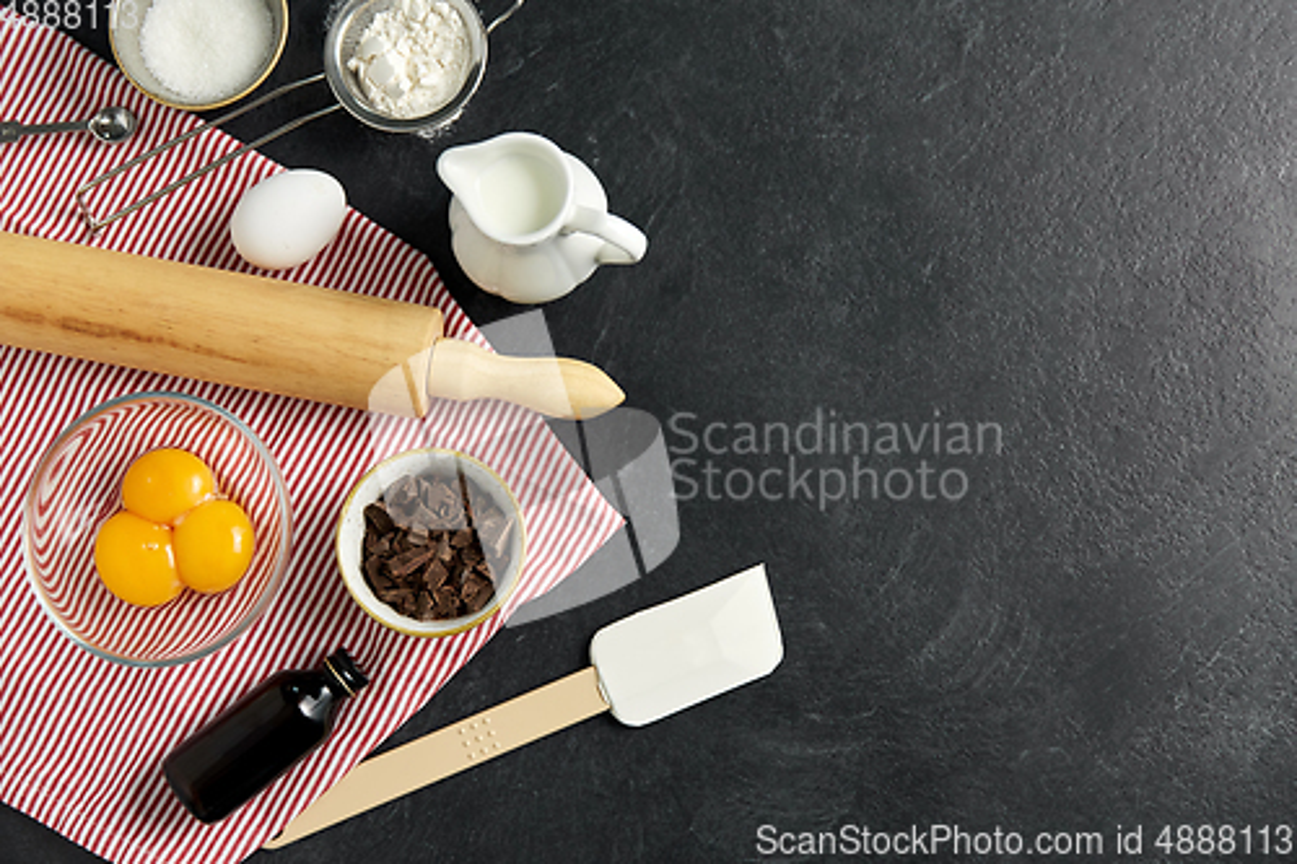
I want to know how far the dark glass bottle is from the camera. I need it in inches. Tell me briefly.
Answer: The depth is 24.9 inches.
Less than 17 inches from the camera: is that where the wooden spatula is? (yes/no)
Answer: no
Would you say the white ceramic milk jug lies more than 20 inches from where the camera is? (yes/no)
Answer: yes
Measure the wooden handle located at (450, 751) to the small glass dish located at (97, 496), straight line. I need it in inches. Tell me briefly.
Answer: Around 8.3 inches, point to point.
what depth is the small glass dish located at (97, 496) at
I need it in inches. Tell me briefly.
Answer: About 24.9 inches.
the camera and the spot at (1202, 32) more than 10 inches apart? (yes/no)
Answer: yes
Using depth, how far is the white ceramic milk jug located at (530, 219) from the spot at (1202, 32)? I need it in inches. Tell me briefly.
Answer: Close to 14.9 inches.
